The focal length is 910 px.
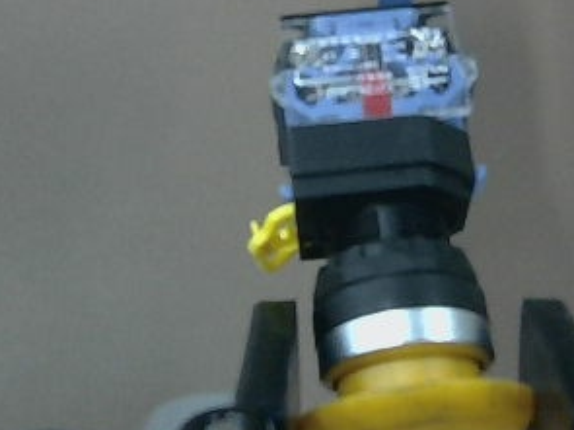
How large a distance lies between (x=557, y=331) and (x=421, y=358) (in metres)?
0.022

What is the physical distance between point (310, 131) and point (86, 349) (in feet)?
0.390

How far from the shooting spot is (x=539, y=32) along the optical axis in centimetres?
24.5

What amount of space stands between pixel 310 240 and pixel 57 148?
0.109m

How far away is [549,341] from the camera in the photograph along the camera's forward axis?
13.9 cm

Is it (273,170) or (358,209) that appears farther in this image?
(273,170)

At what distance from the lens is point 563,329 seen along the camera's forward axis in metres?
0.142

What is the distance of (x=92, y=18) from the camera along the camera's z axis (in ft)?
0.796

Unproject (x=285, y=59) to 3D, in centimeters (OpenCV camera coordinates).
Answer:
(0.0, -2.8, 16.1)

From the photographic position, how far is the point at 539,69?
24.6 cm

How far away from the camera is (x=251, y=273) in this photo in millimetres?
247

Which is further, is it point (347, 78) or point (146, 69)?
point (146, 69)

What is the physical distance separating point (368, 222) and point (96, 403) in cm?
12.4

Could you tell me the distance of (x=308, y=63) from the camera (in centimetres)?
16.1

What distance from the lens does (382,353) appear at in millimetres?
139

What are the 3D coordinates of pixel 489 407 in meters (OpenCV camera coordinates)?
(0.030, 0.028, 0.135)

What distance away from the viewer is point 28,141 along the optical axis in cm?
24.4

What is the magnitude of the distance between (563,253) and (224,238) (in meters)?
0.093

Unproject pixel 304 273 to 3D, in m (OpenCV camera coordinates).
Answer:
(0.005, 0.016, 0.247)

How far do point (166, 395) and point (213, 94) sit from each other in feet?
0.265

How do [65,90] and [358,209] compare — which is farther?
[65,90]
